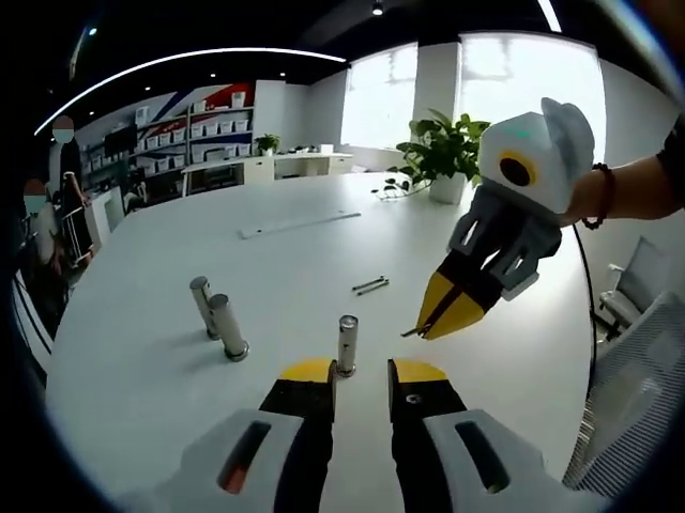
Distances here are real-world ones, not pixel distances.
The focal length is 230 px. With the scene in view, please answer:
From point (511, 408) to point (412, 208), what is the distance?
0.611 metres

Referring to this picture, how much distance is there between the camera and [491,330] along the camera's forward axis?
23.3 cm

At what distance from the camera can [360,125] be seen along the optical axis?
11.881 feet

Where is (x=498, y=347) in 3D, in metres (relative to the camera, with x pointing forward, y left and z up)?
(0.208, -0.162, -0.100)

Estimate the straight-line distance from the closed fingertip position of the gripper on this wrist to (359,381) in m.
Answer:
0.076

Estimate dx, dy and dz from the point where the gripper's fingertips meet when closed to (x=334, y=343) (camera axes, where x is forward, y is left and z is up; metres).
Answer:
(0.097, 0.026, -0.024)

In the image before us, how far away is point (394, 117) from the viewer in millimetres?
2997

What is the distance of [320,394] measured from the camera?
0.240ft

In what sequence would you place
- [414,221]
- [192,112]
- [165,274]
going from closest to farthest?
[165,274] → [414,221] → [192,112]

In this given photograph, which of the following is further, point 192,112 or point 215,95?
point 215,95

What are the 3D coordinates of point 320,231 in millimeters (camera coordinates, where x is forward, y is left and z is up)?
(458, 74, 59)

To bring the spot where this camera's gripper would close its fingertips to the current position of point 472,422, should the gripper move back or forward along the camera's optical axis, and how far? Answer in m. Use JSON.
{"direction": "back", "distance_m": 0.065}

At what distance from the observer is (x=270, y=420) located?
0.052m

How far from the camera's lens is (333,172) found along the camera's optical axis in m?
3.197

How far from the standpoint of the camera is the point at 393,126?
3085 mm

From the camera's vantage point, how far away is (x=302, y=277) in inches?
12.14

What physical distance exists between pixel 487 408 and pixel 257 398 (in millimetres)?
199

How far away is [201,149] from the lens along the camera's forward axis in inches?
139.44

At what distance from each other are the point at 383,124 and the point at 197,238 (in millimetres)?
3644

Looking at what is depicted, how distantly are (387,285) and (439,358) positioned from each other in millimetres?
131

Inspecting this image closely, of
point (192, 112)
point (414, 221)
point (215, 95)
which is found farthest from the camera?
point (215, 95)

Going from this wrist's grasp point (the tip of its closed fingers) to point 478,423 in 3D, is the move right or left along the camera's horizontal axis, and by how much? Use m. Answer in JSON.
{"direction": "right", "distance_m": 0.034}

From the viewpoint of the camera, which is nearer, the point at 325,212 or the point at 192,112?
the point at 325,212

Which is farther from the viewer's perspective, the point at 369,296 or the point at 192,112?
the point at 192,112

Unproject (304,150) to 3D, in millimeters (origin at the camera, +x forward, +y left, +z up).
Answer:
(3363, 866, 1826)

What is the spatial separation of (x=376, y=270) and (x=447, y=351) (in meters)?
0.165

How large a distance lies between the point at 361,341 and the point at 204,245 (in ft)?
1.169
